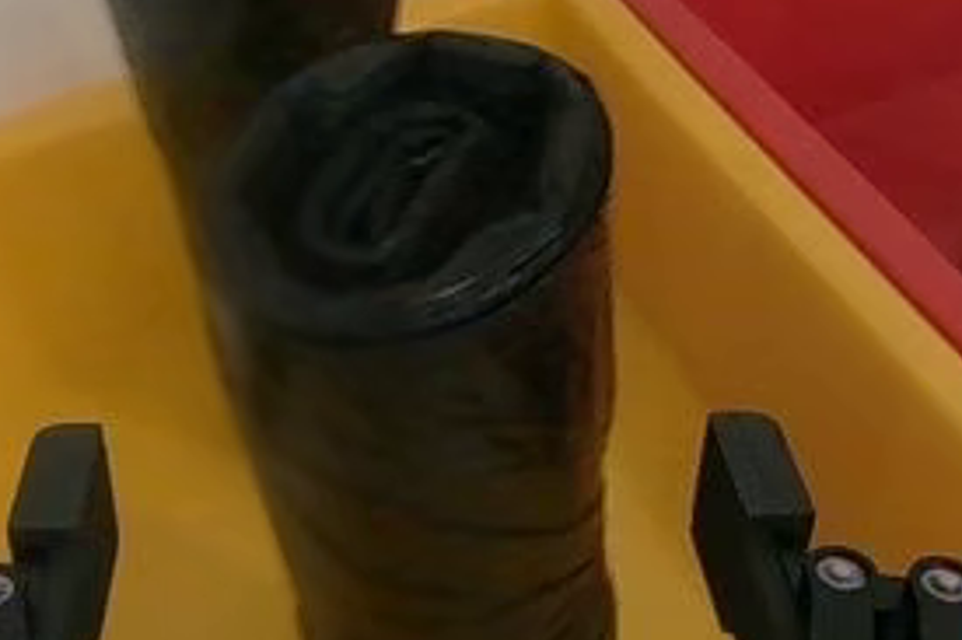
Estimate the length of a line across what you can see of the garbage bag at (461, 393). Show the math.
True size: about 4.3 cm
Opposite edges: (233, 395), (611, 392)
Apparent size = sqrt((611 - 233)^2 + (395 - 392)^2) = 378 px
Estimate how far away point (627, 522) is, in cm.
30.6
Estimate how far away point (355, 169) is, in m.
0.14
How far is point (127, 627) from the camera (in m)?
0.29
